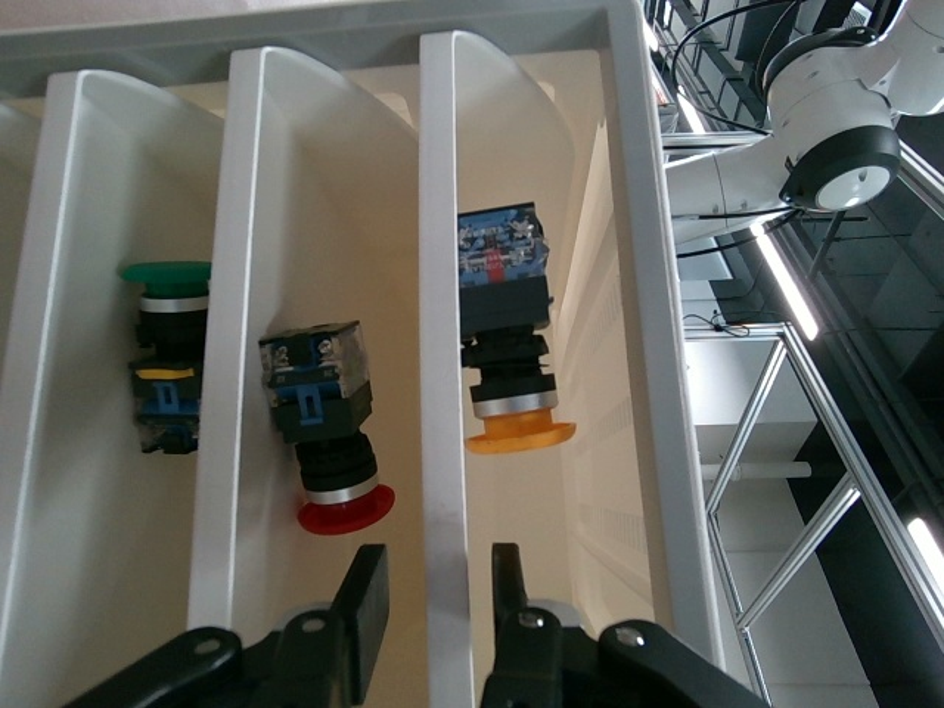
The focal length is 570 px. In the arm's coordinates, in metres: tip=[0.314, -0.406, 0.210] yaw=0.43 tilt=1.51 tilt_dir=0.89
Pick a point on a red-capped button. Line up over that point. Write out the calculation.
Red-capped button: pixel (332, 428)
Where the gripper would land: (244, 579)
Gap right in the image ≈ 0.020 m
Gap up in the image ≈ 0.050 m
Image right, in the arm's axes = (cos(yaw), sin(yaw)) = (cos(0.43), sin(0.43)) = (0.909, 0.417)
Image up, in the arm's axes = (-sin(yaw), cos(yaw)) = (-0.417, 0.909)
Move = gap right * image right + gap up * image up = 0.020 * (0.909, 0.417) + 0.050 * (-0.417, 0.909) = (-0.003, 0.054) m
Target = tip + move = (0.314, -0.406) + (-0.003, 0.054) = (0.311, -0.352) m
Distance to move = sqrt((-0.003)^2 + 0.054^2) = 0.054 m
Already lined up (within 0.02 m)? 0.054 >= 0.02, so no
